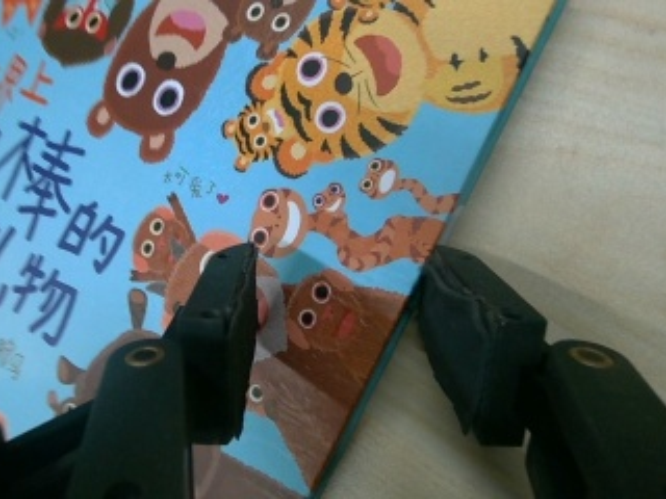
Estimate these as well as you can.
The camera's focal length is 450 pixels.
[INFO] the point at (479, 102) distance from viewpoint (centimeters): 10.8
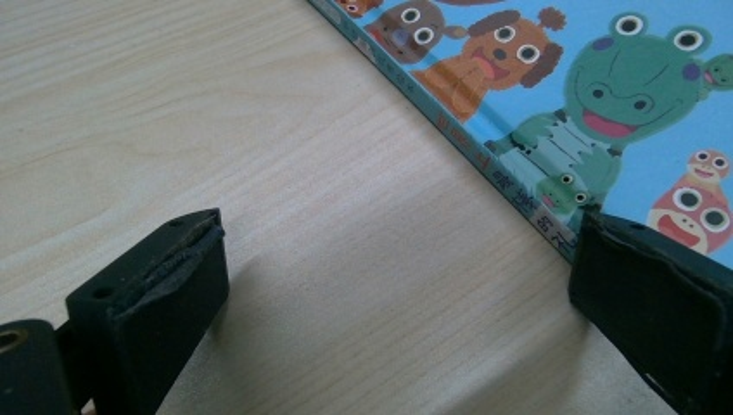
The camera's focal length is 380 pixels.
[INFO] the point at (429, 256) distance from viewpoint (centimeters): 10.5
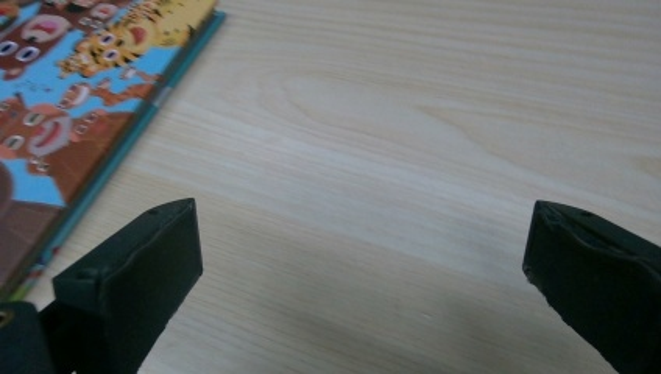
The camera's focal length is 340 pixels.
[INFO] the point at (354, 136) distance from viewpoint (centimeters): 15.2
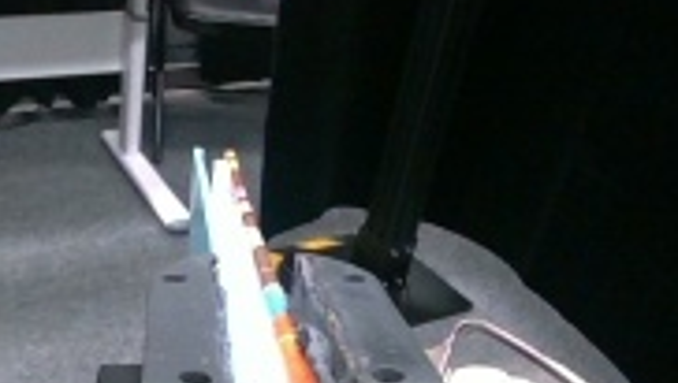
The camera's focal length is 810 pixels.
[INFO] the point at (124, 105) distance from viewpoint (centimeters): 205.5
